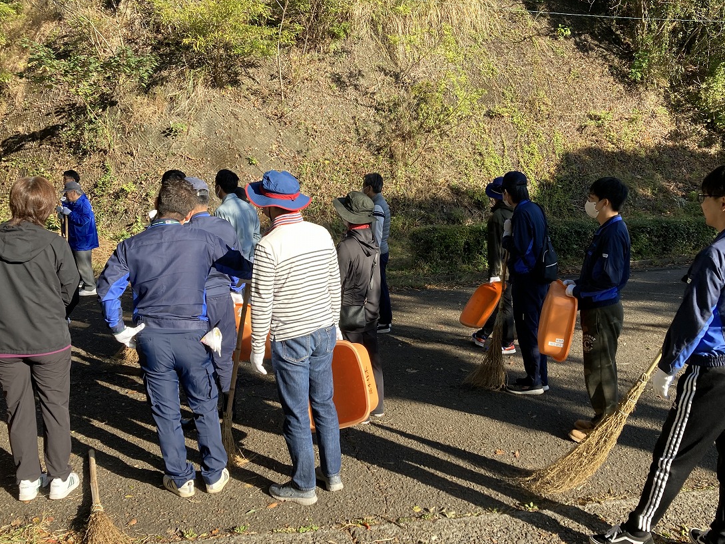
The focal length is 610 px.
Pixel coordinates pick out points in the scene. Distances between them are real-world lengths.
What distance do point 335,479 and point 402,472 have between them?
21.1 inches

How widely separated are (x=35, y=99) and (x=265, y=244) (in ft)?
42.3

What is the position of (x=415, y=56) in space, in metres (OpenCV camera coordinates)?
(1.36, -5.46, 15.42)

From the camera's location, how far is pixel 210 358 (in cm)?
414

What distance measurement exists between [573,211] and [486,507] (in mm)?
12355

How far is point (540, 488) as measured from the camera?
3.91 m

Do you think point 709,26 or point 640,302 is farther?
point 709,26

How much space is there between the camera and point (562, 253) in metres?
12.2

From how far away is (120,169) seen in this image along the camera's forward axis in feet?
42.6

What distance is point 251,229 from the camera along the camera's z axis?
5.63m

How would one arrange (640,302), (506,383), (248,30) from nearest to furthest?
(506,383) → (640,302) → (248,30)

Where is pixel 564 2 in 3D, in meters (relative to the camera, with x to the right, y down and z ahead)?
(6.50, -8.63, 19.33)

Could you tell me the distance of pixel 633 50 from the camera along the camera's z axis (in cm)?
1880

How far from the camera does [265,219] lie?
12802 millimetres

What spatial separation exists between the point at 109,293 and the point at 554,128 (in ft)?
48.3

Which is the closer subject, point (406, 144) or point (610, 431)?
point (610, 431)

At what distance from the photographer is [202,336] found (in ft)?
12.6

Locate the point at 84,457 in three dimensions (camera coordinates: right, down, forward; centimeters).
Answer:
(-200, 134, 443)

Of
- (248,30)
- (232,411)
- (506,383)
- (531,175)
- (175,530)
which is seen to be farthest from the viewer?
(531,175)

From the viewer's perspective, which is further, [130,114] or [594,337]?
[130,114]

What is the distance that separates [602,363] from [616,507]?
1.08m

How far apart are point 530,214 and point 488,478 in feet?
7.69

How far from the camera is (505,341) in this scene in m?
6.22
